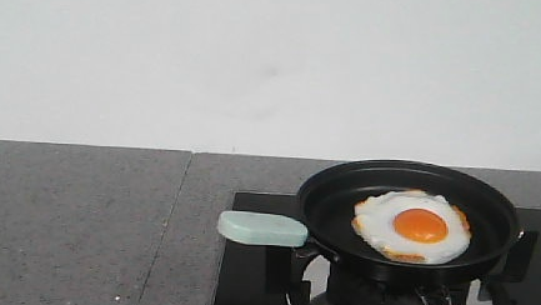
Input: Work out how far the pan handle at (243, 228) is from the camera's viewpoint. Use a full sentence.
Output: The depth of the pan handle at (243, 228) is 37.6cm.
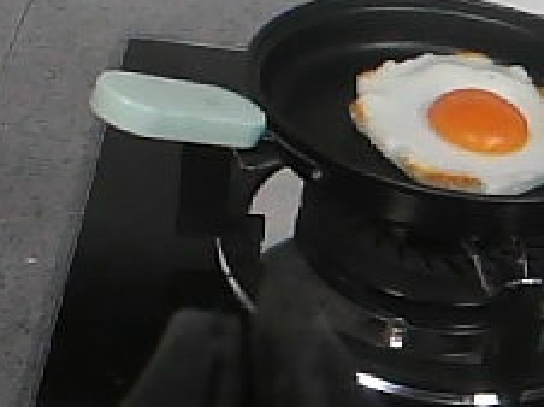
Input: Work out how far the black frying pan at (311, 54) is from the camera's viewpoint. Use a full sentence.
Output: The depth of the black frying pan at (311, 54) is 50.3cm.
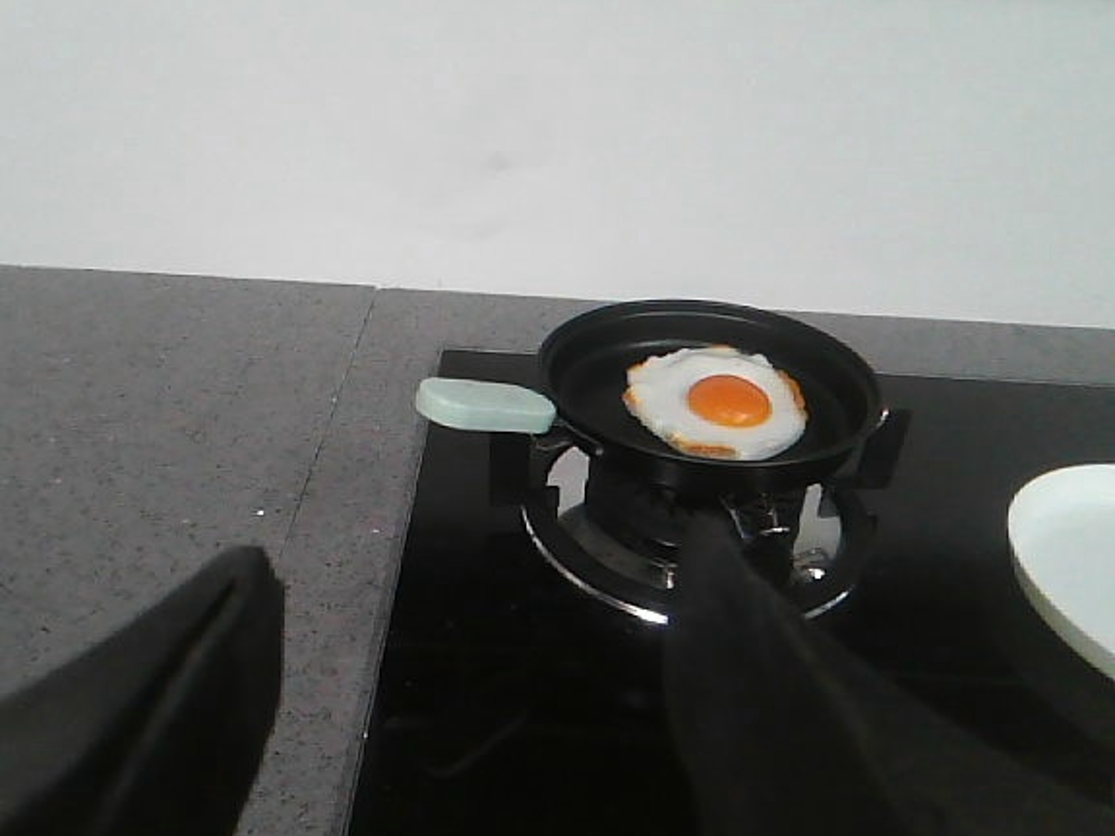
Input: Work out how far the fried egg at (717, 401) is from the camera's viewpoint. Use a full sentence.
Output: The depth of the fried egg at (717, 401) is 46.1cm.
